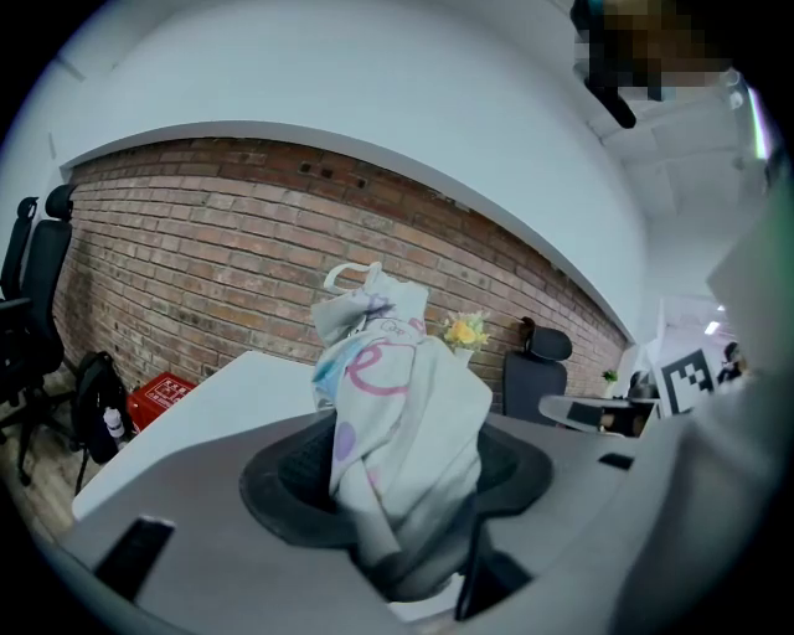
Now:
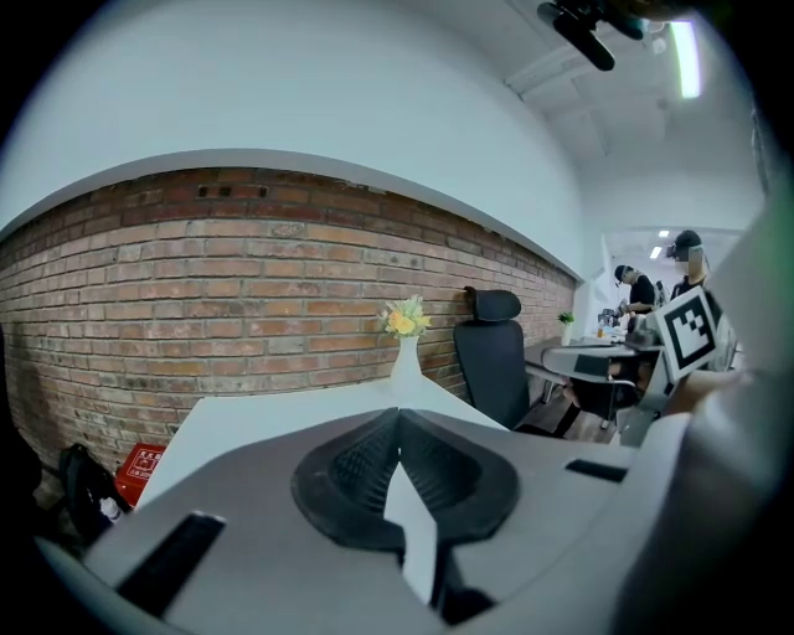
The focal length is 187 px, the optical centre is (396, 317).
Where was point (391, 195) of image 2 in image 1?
[474, 214]
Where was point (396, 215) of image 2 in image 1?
[475, 233]
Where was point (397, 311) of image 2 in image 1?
[461, 321]
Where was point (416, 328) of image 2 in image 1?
[475, 341]
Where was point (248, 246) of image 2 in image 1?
[338, 227]
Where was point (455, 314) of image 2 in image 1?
[507, 342]
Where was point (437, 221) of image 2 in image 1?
[510, 248]
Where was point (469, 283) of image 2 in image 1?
[528, 315]
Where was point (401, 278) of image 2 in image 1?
[467, 293]
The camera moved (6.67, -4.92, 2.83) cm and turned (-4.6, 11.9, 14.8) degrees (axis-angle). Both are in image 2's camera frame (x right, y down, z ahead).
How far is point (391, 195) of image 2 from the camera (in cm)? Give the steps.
Same point in image 1: (474, 214)
Lens distortion: too large to triangulate
Depth ≈ 62.0 cm
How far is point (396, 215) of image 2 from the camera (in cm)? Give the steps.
Same point in image 1: (475, 233)
Lens distortion: too large to triangulate
Depth ≈ 64.2 cm
